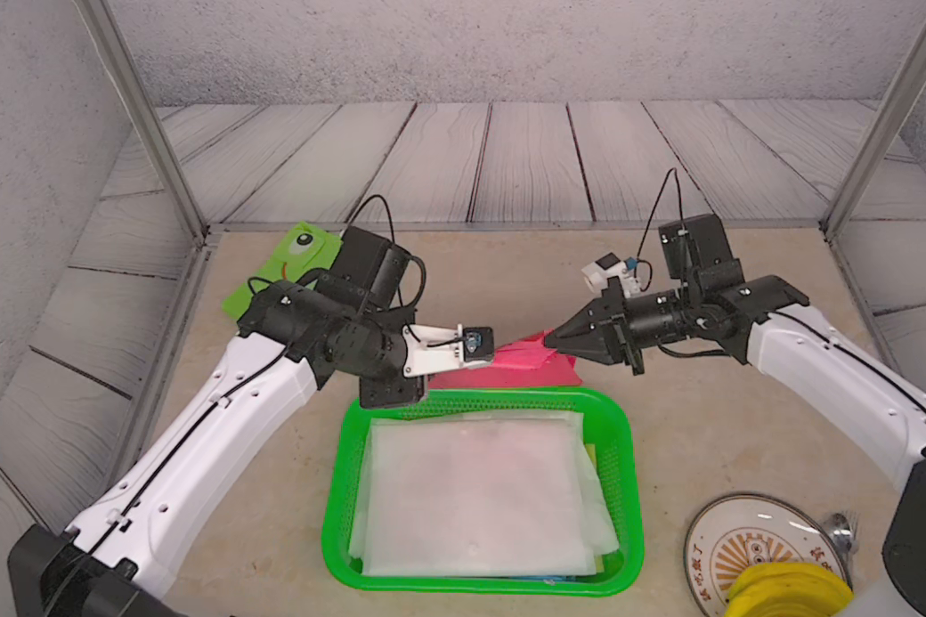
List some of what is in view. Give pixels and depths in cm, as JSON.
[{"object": "yellow bananas", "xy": [767, 595], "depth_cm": 75.3}, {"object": "round patterned plate", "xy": [732, 535], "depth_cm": 86.5}]
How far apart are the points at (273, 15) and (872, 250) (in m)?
1.061
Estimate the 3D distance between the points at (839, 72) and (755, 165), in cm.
20.1
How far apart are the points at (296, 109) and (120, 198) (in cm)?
30.2
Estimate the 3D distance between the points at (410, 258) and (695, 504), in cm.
53.9
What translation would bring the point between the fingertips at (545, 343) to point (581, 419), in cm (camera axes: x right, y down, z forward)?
6.1, 11.4, 12.2
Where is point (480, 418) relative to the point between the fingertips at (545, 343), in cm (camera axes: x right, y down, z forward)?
-7.4, 11.3, 12.9
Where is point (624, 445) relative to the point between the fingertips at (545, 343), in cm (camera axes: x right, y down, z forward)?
11.0, 14.0, 8.9
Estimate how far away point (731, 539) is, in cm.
86.4
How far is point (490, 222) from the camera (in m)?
1.267
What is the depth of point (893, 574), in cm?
49.6
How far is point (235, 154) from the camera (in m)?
1.156
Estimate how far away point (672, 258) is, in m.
0.703
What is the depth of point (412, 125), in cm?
111.2
